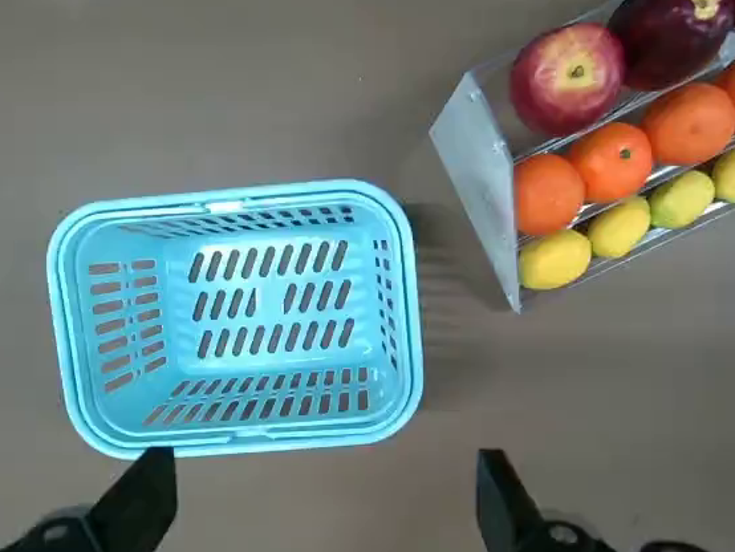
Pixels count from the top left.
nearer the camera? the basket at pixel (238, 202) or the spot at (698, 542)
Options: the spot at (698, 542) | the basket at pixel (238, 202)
the basket at pixel (238, 202)

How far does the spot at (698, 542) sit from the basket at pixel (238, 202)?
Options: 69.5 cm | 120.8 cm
69.5 cm

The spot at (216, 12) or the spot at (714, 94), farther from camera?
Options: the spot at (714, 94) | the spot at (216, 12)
the spot at (216, 12)

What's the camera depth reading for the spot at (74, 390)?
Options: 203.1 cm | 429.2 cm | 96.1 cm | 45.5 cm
45.5 cm

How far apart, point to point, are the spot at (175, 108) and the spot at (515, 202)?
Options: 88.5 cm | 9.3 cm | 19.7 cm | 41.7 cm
41.7 cm

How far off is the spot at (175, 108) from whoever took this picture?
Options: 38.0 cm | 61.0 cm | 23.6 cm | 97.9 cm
61.0 cm

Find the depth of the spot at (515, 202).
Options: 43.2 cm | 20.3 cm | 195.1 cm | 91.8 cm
43.2 cm

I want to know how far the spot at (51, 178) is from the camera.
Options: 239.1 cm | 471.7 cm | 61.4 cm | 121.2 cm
61.4 cm

